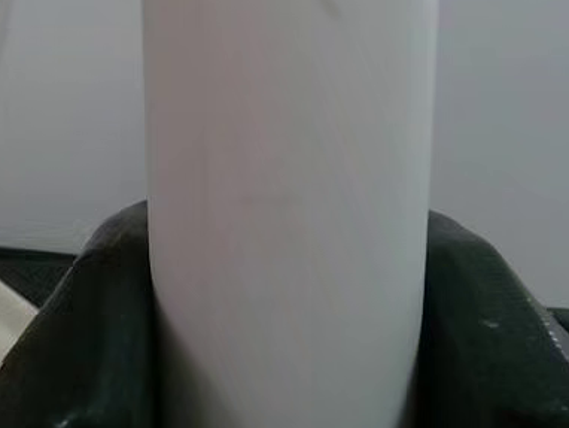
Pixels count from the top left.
If I'm looking through this camera, how far away is point [12, 12]? Reply in plain English. Answer: Along the camera's viewing axis, point [12, 12] is 48.7 centimeters out.
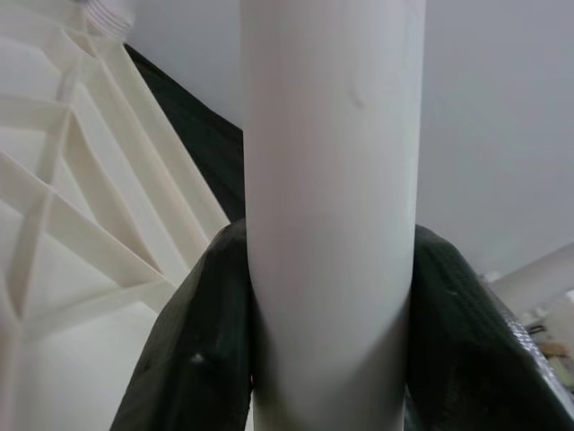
If I'm looking through this camera, how far away is point [298, 243]? Reply in plain English. Answer: Along the camera's viewing axis, point [298, 243] is 6.1 centimeters out.
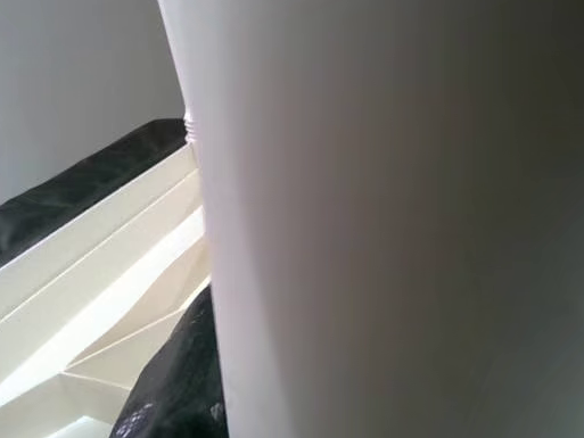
If I'm looking through this camera, how far away is point [574, 99]? Reply in plain English. Answer: Along the camera's viewing axis, point [574, 99] is 3.9 centimeters out.
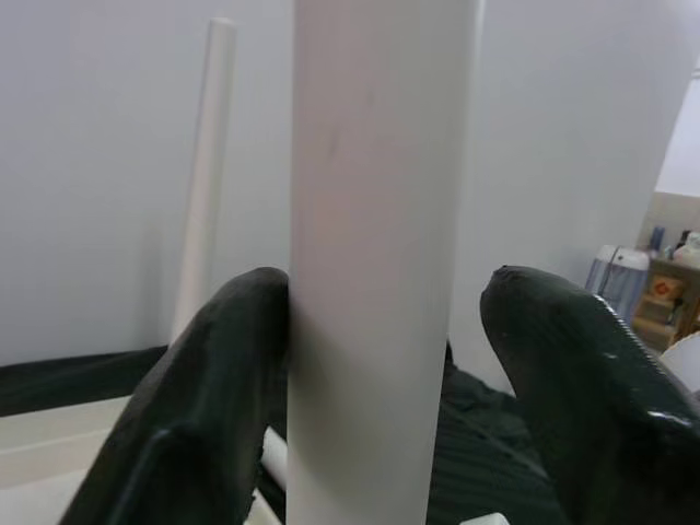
If I'm looking through this camera, how far away is point [373, 360]? Reply in plain English. Answer: Along the camera's viewing axis, point [373, 360] is 8.0 centimeters out.
